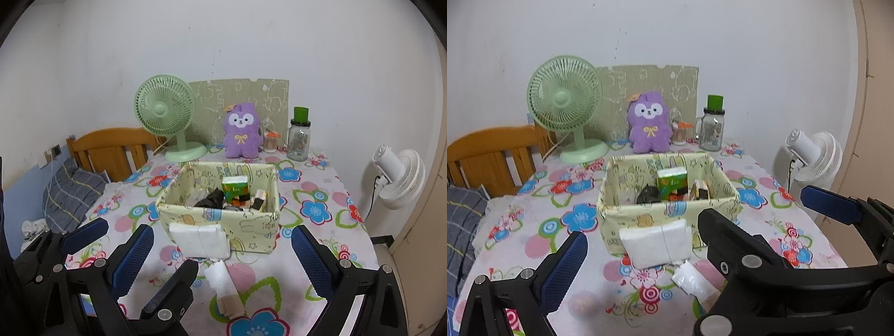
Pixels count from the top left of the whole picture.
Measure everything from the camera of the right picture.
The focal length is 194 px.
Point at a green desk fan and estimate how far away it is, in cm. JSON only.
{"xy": [567, 105], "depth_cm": 43.0}
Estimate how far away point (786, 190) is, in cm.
81.3
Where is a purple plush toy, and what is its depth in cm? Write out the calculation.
Location: (649, 123)
Endpoints: (629, 124), (669, 120)
Size in the image = sqrt((669 - 629)**2 + (124 - 120)**2) = 40 px
Actual size ~ 13.4 cm
Depth = focal length * actual size / size in the image = 194 * 13.4 / 40 = 65.0 cm
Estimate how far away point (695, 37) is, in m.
0.569
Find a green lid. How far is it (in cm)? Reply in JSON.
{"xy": [715, 102], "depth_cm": 57.3}
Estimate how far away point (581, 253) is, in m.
0.099
